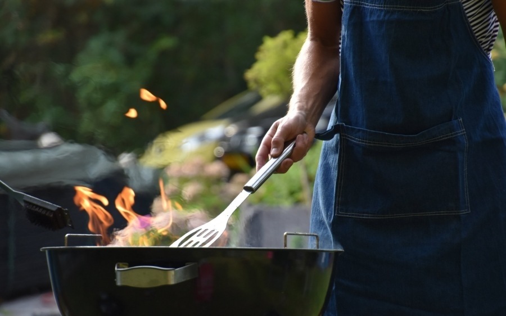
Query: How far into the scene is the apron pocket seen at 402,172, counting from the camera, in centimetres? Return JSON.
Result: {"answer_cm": 201.1}
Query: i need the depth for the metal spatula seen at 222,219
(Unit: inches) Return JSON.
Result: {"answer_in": 75.1}
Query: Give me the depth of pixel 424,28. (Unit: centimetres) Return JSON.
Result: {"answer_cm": 201.7}
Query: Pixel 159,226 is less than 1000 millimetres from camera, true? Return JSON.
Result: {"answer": false}
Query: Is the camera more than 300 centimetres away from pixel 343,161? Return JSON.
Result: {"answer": false}
